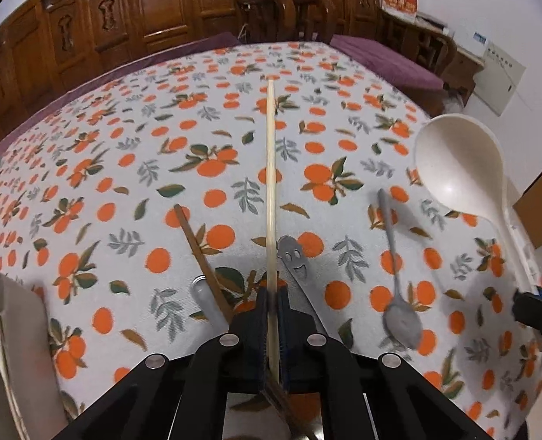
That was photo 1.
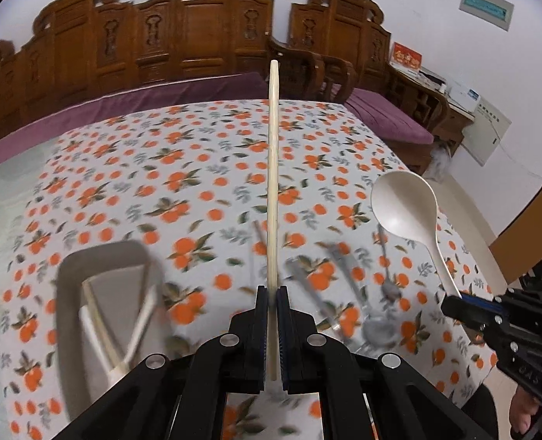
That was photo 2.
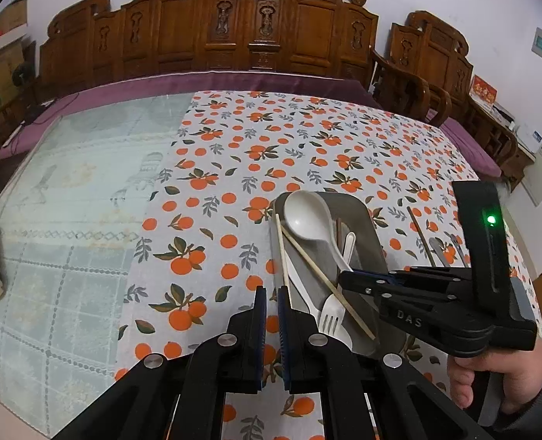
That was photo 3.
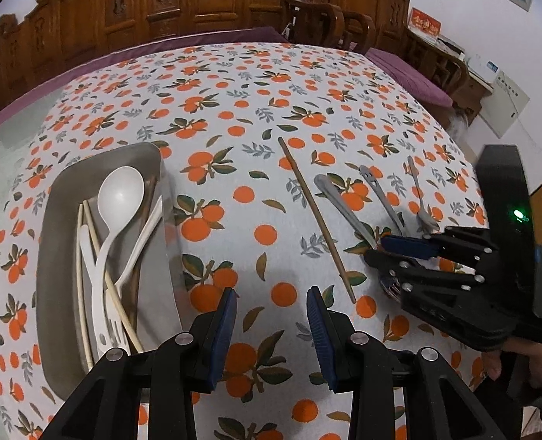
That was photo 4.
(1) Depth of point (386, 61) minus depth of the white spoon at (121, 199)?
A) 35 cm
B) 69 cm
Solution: B)
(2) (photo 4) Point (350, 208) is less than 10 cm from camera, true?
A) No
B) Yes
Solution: A)
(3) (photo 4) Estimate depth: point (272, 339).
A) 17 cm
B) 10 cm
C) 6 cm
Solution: A)
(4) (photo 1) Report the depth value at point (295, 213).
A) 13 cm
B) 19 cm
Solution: B)
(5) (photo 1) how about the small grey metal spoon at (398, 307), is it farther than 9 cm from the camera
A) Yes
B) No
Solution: A)
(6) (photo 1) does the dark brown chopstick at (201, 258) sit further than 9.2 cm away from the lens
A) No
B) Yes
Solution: B)
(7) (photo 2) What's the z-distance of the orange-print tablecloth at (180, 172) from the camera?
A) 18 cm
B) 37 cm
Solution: B)
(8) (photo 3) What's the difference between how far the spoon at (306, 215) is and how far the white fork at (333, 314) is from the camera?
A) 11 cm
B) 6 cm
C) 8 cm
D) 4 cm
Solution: B)
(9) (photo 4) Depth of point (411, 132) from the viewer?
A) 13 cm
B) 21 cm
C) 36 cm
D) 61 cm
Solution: C)
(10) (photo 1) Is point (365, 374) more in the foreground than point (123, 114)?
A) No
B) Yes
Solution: B)
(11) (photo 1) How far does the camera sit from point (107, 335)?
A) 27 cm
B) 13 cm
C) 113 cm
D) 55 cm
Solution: B)
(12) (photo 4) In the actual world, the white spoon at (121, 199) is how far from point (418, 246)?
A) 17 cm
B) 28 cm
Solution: B)
